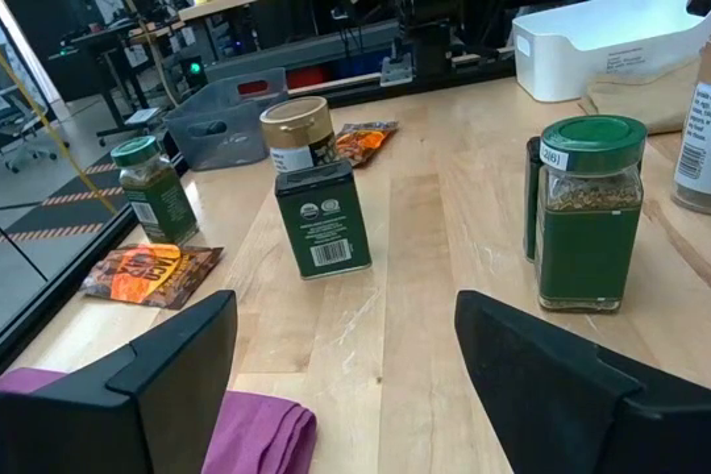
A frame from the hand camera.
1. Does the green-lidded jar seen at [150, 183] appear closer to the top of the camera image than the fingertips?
yep
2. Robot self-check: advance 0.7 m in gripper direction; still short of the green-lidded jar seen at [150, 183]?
nope
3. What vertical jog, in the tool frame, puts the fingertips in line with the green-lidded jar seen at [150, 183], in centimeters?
down 3.2 cm
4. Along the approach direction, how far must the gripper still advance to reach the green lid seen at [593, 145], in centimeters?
around 10.9 cm
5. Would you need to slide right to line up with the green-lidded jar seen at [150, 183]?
nope
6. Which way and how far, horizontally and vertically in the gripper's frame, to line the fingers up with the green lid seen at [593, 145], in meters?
right 0.127 m; up 0.029 m
